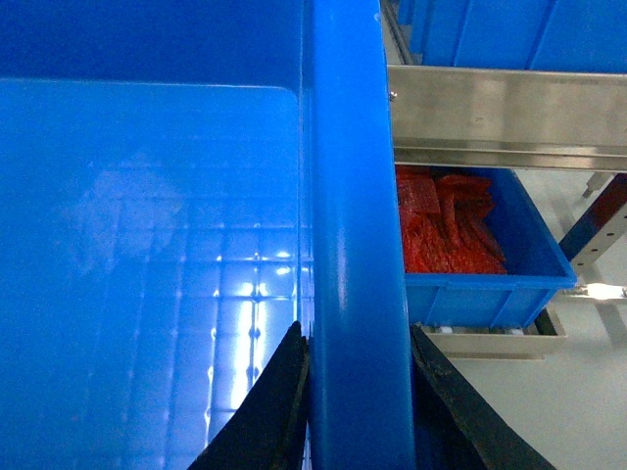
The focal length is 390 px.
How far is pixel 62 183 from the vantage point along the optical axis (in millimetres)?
249

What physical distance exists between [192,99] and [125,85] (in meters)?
0.047

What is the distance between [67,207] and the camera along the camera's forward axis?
24.4cm

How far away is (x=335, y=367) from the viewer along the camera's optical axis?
0.230ft

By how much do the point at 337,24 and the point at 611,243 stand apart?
3.161ft

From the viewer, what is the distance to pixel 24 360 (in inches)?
8.39

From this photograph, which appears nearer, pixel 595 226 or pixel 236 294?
pixel 236 294

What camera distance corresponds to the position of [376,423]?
6.7 centimetres

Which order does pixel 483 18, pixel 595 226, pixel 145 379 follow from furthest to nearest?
pixel 595 226
pixel 483 18
pixel 145 379

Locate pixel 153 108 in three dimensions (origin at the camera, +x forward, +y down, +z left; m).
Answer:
(0.269, -0.093, 0.116)

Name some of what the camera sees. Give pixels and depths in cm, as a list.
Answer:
- box (147, 245): 24.0 cm

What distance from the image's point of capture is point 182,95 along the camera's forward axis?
0.896 feet

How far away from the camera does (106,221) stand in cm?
24.3

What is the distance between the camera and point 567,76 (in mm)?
380

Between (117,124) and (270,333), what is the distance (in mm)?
175

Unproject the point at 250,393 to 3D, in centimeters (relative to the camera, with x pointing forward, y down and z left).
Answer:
(7.3, 2.8, 1.3)

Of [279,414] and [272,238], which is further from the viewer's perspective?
[272,238]

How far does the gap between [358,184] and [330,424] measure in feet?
0.148
